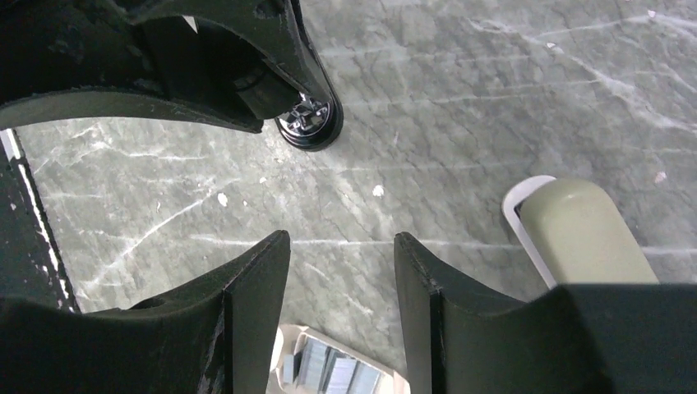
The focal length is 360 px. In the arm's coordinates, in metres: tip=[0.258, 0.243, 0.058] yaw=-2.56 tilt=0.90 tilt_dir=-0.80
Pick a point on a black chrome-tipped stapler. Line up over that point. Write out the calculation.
Black chrome-tipped stapler: pixel (308, 123)
Spot straight below the gripper: (365, 229)
Offset right in the picture ≈ -0.028 m
Offset up in the picture ≈ 0.056 m
Picture right, in the arm's axes = (cos(yaw), sin(yaw)) = (cos(-2.56), sin(-2.56)) = (-0.836, -0.549)
Picture up, in the arm's axes = (-sin(yaw), cos(yaw)) = (0.549, -0.836)
Move = offset right × picture right + offset up × picture up = -0.028 × (-0.836, -0.549) + 0.056 × (0.549, -0.836) = (0.054, -0.031) m
New position = tip + move = (0.258, 0.243) + (0.054, -0.031) = (0.312, 0.212) m
Distance to move = √(0.054² + (-0.031)²) = 0.062 m
Lined up already (within 0.02 m)? 0.062 ≥ 0.02, so no
